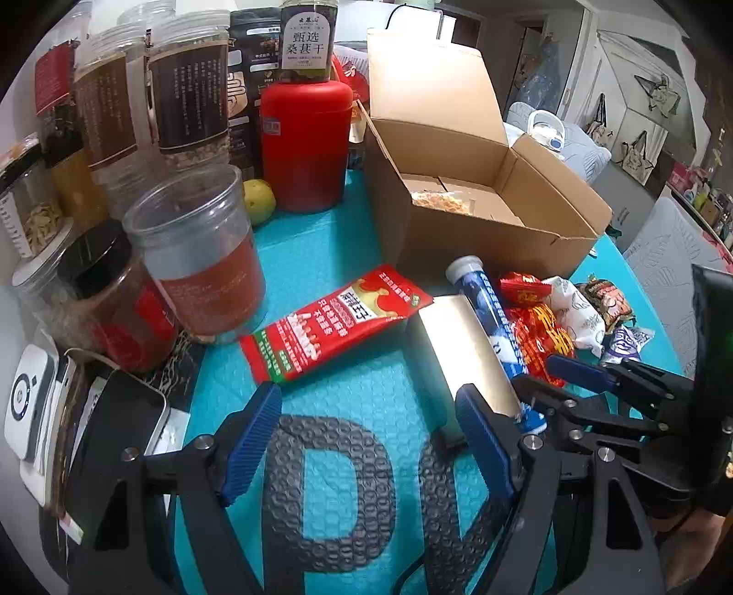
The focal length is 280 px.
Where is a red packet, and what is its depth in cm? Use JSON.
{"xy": [311, 335], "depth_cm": 18.3}
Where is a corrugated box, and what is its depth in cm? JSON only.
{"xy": [436, 133], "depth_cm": 33.9}
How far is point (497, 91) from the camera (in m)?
2.102
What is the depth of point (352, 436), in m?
0.164
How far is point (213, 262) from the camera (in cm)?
14.5
